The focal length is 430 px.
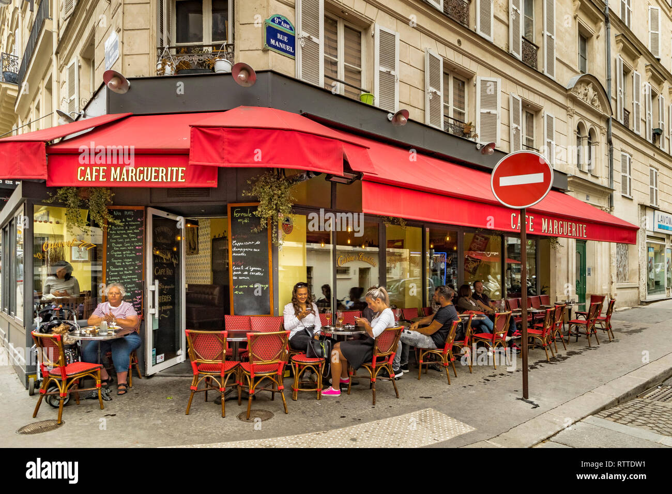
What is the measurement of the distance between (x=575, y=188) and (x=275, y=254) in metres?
11.3

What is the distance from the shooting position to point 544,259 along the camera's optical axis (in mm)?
12938

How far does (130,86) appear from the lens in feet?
21.0

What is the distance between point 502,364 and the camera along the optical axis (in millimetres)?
7398

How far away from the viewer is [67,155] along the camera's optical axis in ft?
16.8

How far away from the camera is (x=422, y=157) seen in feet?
27.6

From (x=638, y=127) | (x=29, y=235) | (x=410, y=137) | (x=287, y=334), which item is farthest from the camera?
(x=638, y=127)

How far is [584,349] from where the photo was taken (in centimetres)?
876

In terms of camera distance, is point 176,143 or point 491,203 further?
point 491,203

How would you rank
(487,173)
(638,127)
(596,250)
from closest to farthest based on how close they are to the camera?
(487,173) < (596,250) < (638,127)

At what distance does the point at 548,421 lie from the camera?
457 centimetres

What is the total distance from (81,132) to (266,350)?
13.1 ft

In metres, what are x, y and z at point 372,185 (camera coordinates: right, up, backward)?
(0.45, 0.75, -5.22)

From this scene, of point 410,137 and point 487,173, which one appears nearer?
point 410,137

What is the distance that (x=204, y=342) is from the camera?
4.84 m

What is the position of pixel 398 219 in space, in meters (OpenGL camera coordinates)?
(1.22, 0.54, -8.33)

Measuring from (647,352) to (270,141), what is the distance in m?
8.30

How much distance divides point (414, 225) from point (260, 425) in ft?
18.1

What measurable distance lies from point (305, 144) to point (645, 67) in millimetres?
20347

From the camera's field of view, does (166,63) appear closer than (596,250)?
Yes

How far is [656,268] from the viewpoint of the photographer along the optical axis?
63.8 ft

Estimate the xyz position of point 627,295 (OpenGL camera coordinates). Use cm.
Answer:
(1136, -190, -1664)

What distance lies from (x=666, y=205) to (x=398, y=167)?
66.2 ft
